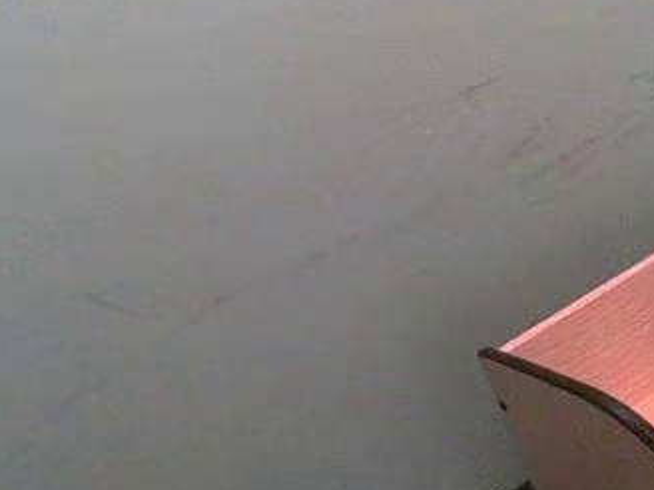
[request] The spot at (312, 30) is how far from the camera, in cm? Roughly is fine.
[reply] It's 37 centimetres away.
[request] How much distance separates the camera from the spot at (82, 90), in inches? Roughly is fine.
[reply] Maybe 14 inches.
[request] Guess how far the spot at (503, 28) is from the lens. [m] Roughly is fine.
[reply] Looks like 0.40 metres.
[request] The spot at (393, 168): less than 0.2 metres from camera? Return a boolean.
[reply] False
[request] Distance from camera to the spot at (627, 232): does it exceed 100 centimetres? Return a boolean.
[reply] False
